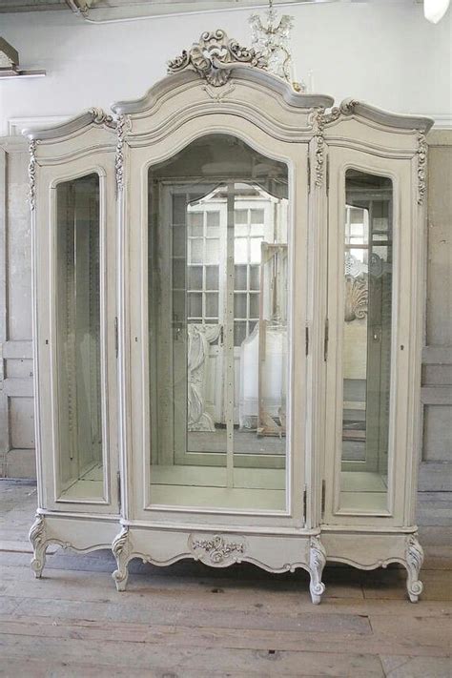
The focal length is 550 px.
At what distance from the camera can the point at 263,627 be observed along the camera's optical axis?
1.86 meters

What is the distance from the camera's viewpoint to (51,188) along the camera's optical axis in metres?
2.11

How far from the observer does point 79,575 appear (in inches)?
87.5

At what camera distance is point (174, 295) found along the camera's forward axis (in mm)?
2229

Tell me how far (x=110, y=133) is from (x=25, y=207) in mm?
1401

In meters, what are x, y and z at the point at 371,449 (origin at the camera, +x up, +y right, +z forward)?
(-0.43, 0.56, 2.11)

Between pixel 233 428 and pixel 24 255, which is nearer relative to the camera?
pixel 233 428

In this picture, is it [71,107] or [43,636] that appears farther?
[71,107]

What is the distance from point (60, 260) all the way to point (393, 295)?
4.25 feet

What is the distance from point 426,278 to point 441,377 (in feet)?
1.78

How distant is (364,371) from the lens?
210 centimetres

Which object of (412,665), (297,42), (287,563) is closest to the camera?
(412,665)

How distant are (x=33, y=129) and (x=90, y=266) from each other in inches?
21.5

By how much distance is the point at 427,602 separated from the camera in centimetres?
203

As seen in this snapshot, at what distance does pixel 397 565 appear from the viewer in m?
2.31

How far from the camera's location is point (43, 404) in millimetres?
2162

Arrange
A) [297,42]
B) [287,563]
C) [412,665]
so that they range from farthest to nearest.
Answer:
[297,42]
[287,563]
[412,665]

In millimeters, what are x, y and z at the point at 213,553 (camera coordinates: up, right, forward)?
(-800, -48, 2033)

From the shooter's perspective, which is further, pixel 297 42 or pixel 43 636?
pixel 297 42

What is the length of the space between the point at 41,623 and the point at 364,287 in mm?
1675

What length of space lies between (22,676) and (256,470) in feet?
3.44

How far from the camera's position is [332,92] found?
2.94 metres

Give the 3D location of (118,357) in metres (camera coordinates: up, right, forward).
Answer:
(-0.07, -0.41, 2.07)
